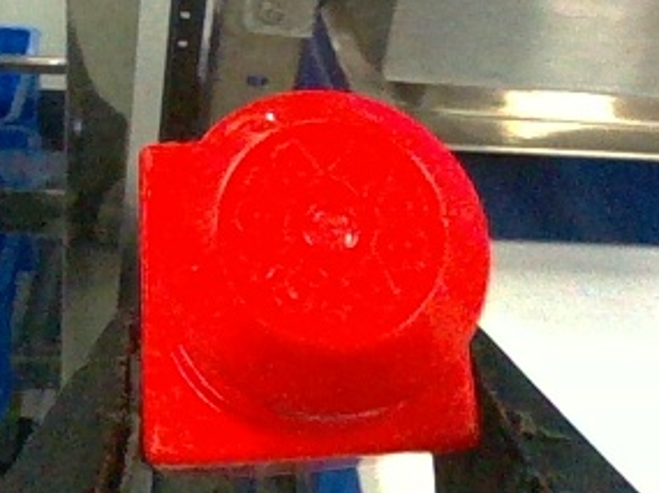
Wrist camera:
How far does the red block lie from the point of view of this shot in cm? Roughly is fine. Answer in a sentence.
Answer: The red block has a depth from the camera of 7 centimetres.
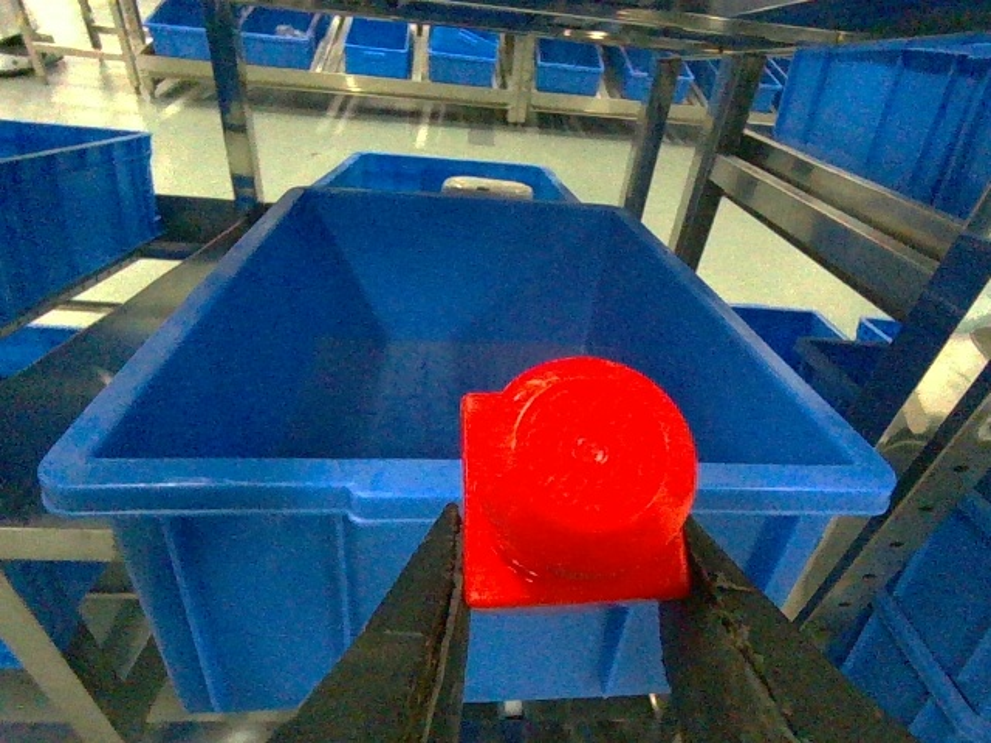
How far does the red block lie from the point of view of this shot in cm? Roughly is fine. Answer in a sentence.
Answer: The red block has a depth from the camera of 7 centimetres.
